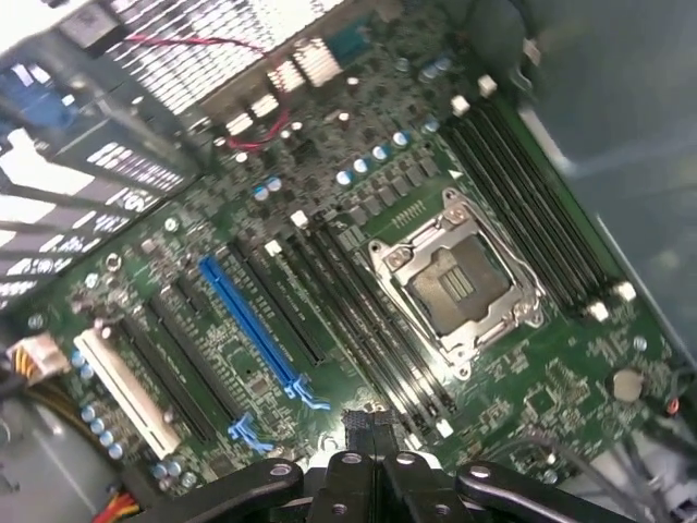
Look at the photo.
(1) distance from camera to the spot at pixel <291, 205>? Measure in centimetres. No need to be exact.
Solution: 26 cm
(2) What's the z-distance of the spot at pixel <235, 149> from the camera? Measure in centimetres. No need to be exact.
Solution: 26 cm
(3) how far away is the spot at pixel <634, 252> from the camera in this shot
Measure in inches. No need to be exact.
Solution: 10 in
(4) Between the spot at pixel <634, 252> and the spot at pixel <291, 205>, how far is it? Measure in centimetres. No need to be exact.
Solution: 21 cm
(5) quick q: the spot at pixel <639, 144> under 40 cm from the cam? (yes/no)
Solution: Yes
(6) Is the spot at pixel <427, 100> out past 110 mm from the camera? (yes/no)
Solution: Yes
